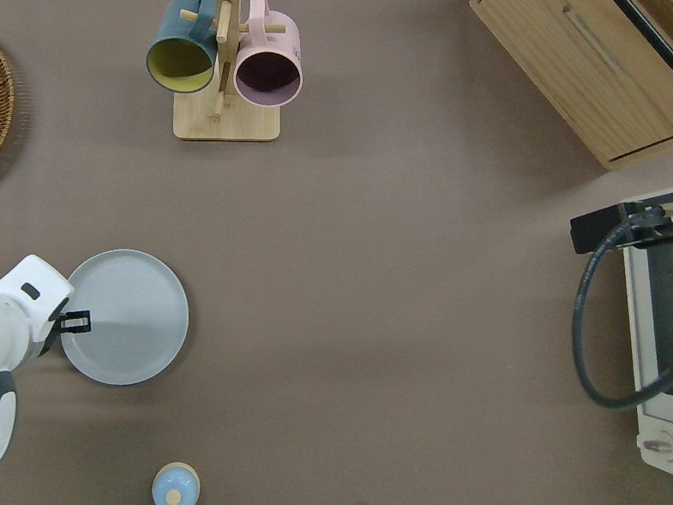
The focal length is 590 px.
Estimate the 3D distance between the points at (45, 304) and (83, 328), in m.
0.126
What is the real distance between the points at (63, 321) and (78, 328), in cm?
2.7
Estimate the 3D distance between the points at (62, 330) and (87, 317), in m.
0.037
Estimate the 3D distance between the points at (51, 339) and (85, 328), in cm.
5.9
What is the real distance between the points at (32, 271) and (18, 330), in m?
0.072
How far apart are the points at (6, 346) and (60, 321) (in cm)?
16.0
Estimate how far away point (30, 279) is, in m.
0.643
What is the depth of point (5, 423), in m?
0.559
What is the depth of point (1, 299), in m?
0.608
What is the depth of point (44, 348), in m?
0.692
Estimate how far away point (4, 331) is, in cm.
56.3
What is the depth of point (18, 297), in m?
0.634
